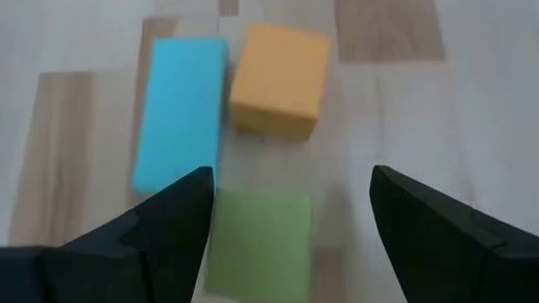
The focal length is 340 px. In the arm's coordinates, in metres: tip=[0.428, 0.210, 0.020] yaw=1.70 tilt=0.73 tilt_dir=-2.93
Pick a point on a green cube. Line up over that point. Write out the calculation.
Green cube: at (260, 245)
Where the gripper would land: (294, 191)
Error right in the image ≈ -0.011 m
Error up in the image ≈ -0.020 m
Image right, in the arm's axes = (cos(yaw), sin(yaw)) = (cos(1.70), sin(1.70)) = (-0.129, 0.992)
Image up, in the arm's axes = (-sin(yaw), cos(yaw)) = (-0.992, -0.129)
Move = error right × image right + error up × image up = -0.011 × (-0.129, 0.992) + (-0.020) × (-0.992, -0.129) = (0.021, -0.008) m
Target = tip + move = (0.428, 0.210) + (0.021, -0.008) = (0.449, 0.202) m
Distance to move = √(0.021² + (-0.008)²) = 0.022 m
Lined up before moving (within 0.02 m)? 0.022 ≥ 0.02, so no
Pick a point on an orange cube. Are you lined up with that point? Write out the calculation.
Orange cube: at (279, 75)
Where the gripper would land: (294, 191)
Error right in the image ≈ -0.004 m
Error up in the image ≈ 0.033 m
Image right, in the arm's axes = (cos(yaw), sin(yaw)) = (cos(1.70), sin(1.70)) = (-0.129, 0.992)
Image up, in the arm's axes = (-sin(yaw), cos(yaw)) = (-0.992, -0.129)
Move = error right × image right + error up × image up = -0.004 × (-0.129, 0.992) + 0.033 × (-0.992, -0.129) = (-0.032, -0.008) m
Target = tip + move = (0.428, 0.210) + (-0.032, -0.008) = (0.396, 0.202) m
Distance to move = √((-0.032)² + (-0.008)²) = 0.033 m
Lined up (within 0.02 m)? 0.033 ≥ 0.02, so no
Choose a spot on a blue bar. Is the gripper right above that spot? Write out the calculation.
Blue bar: at (179, 108)
Where the gripper would land: (294, 191)
Error right in the image ≈ -0.041 m
Error up in the image ≈ 0.026 m
Image right, in the arm's axes = (cos(yaw), sin(yaw)) = (cos(1.70), sin(1.70)) = (-0.129, 0.992)
Image up, in the arm's axes = (-sin(yaw), cos(yaw)) = (-0.992, -0.129)
Move = error right × image right + error up × image up = -0.041 × (-0.129, 0.992) + 0.026 × (-0.992, -0.129) = (-0.021, -0.044) m
Target = tip + move = (0.428, 0.210) + (-0.021, -0.044) = (0.407, 0.166) m
Distance to move = √((-0.021)² + (-0.044)²) = 0.049 m
Lined up (within 0.02 m)? 0.049 ≥ 0.02, so no
